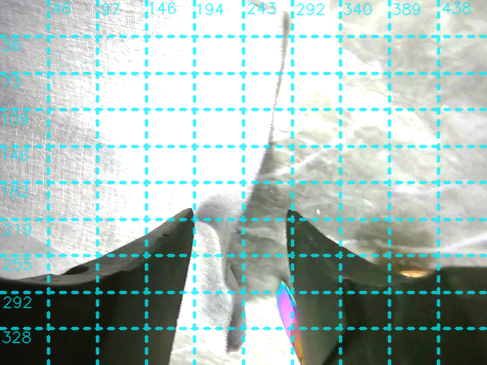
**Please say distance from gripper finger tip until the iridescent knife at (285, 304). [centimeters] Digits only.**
7.6

